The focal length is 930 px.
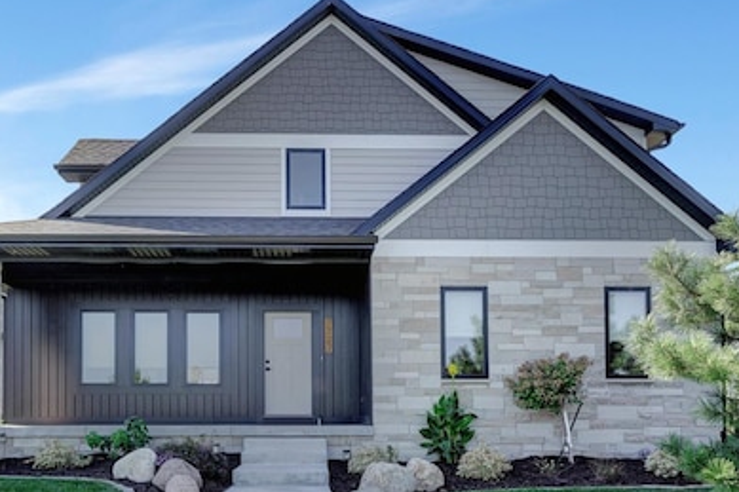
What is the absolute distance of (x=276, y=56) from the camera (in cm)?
1505

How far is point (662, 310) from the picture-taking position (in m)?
8.24

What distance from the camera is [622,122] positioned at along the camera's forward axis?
654 inches

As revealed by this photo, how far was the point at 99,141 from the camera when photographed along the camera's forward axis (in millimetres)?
18415

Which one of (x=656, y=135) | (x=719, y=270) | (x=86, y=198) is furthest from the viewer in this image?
(x=656, y=135)

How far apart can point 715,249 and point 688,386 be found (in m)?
1.93

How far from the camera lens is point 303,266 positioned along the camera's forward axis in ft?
47.5

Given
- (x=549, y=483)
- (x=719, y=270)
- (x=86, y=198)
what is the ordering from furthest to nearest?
(x=86, y=198), (x=549, y=483), (x=719, y=270)

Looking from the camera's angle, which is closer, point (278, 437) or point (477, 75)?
point (278, 437)

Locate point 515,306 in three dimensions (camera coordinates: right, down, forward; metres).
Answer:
(1.95, 0.82, 12.50)

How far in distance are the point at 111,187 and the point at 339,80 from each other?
4061 millimetres

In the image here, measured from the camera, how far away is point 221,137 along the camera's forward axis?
1486 cm

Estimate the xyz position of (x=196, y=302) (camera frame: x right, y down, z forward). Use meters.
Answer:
(-2.75, 0.90, 14.61)

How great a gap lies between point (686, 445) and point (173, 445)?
21.6 feet

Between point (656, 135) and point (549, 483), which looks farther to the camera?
point (656, 135)

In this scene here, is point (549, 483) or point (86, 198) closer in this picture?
point (549, 483)

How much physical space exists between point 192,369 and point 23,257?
3288 mm

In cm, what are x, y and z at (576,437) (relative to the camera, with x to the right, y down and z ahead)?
(274, 255, 1237)

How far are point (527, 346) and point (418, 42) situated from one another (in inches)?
243

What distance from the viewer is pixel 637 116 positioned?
16161 mm

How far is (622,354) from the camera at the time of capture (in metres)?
12.6

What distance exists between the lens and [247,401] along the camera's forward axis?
14.5 meters

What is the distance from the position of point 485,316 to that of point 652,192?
289 cm
